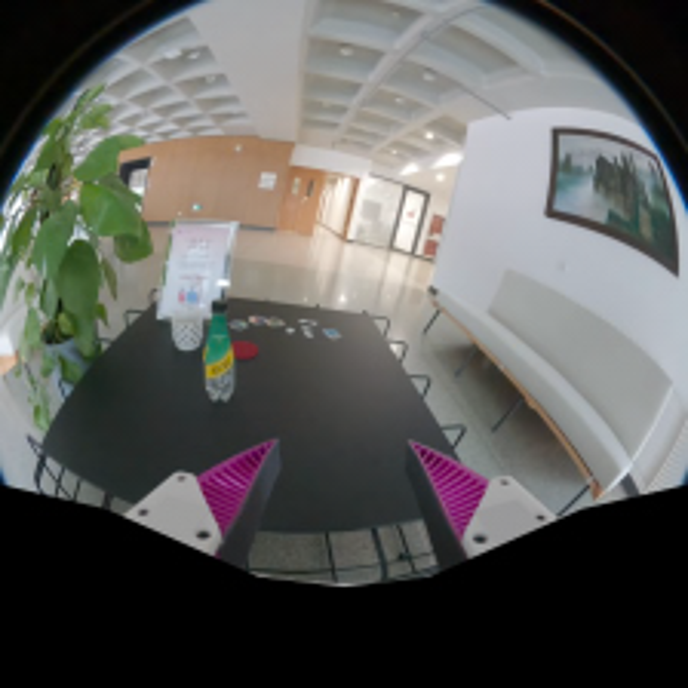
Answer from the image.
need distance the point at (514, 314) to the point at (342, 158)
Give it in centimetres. roughly 627.7 centimetres
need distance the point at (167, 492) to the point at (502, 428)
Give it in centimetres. roughly 157.4 centimetres
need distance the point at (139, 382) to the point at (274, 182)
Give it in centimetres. roughly 667.5 centimetres
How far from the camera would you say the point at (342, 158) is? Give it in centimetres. It's roughly 588.1 centimetres from the lens.
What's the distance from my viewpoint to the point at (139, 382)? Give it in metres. It's roughly 0.464 metres from the lens.
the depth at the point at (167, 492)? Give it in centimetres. Roughly 7.3 centimetres.
